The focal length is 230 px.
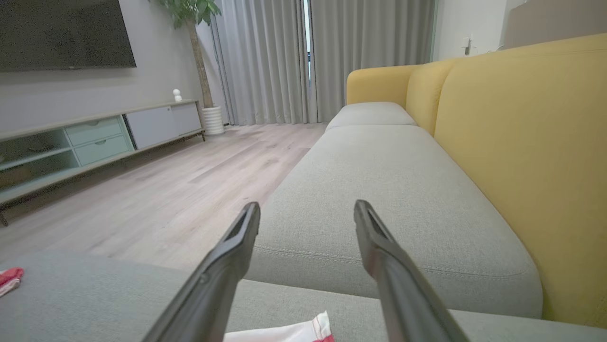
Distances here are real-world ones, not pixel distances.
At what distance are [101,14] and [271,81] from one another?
1940 mm

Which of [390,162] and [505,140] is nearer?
[505,140]

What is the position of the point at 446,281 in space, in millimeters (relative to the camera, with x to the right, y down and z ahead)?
(226, 144, 367)

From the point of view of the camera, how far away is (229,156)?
2200mm

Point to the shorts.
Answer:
(289, 332)

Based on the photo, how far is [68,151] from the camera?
158.3 centimetres

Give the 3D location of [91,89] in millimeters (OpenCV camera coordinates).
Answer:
(-1825, -873, 1933)

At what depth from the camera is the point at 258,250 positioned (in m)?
0.459

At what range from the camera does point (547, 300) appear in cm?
36.4

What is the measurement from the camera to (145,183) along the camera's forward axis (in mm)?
1738

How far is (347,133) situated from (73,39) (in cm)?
225.5

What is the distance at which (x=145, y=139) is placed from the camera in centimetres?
209.2

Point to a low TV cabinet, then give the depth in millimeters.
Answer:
(95, 137), 1707 millimeters

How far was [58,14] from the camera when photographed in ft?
5.167

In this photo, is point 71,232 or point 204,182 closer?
point 71,232

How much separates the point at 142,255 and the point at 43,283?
690 mm

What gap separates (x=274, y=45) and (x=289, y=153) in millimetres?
1920

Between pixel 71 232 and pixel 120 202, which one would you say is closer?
pixel 71 232

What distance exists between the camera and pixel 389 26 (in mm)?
2716
